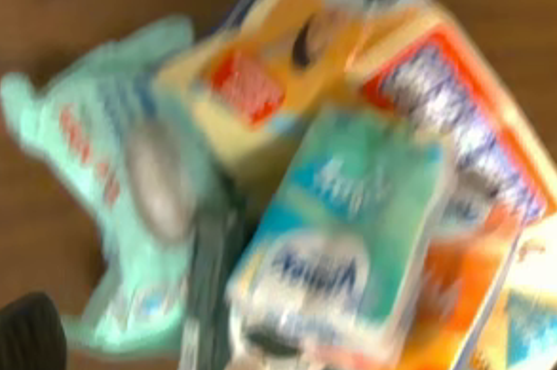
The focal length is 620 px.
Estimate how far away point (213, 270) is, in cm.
20.9
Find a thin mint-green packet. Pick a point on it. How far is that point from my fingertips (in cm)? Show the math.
Where the fingertips would meet: pixel (356, 333), depth ≈ 9.5 cm
Thin mint-green packet: pixel (73, 120), depth ≈ 21.7 cm
Ahead = object depth − fingertip depth = 21.7 − 9.5 = 12.2 cm
Right of the fingertips ≈ -10.0 cm
Down from the fingertips ≈ -3.0 cm
Straight-line distance = √(ahead² + right² + down²) = √(12.2² + (-10.0)² + (-3.0)²) = 16.1 cm
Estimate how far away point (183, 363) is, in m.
0.211
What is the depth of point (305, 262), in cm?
19.5
